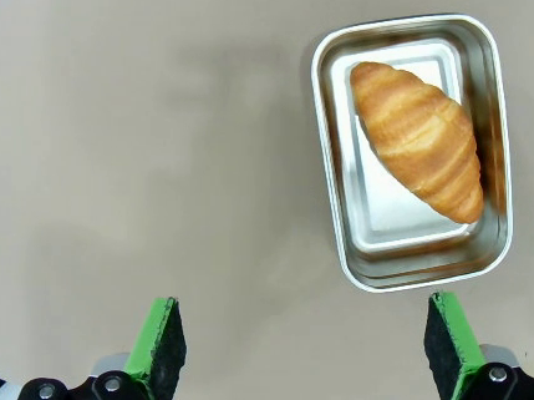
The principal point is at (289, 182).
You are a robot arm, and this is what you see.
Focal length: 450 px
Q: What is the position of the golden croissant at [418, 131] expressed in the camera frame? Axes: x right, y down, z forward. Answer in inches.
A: 3.4, -1.3, 11.5
